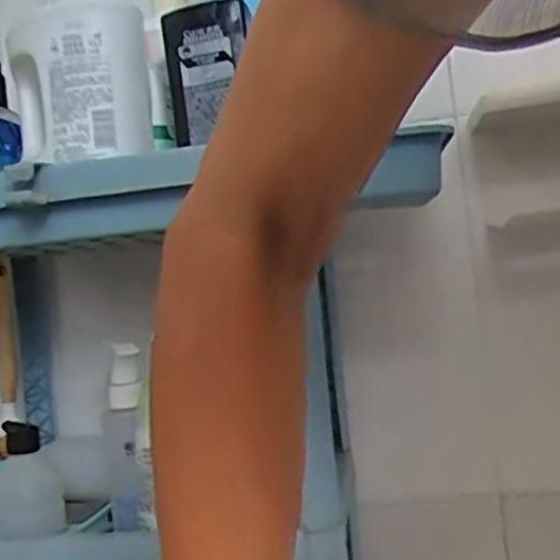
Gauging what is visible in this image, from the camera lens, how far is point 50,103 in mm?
600

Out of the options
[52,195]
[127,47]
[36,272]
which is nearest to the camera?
[52,195]

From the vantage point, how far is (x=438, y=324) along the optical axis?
78.0 centimetres

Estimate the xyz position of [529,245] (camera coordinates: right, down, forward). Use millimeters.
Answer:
(250, -36, 734)

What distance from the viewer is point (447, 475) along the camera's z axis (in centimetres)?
76.9

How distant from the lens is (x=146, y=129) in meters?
0.622

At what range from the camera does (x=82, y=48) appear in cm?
59.7

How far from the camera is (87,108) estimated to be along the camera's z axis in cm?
59.0

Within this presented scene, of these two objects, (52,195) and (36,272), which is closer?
(52,195)

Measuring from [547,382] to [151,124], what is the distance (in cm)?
49.0

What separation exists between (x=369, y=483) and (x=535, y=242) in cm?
29.5

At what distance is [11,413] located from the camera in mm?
816

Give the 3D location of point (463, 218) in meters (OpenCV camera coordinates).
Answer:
(0.196, -0.066, 0.778)

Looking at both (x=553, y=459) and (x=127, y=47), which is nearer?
(x=127, y=47)

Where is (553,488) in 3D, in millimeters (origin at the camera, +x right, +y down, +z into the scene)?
(285, 218, 779)

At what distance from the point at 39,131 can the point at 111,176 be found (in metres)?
0.099

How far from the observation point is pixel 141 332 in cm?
75.9

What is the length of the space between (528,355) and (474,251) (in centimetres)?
12.3

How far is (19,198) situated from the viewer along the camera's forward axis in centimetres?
54.1

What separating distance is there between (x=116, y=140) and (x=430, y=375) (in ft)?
1.328

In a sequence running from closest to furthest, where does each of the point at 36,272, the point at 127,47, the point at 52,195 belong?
the point at 52,195
the point at 127,47
the point at 36,272

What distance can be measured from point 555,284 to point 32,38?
564mm
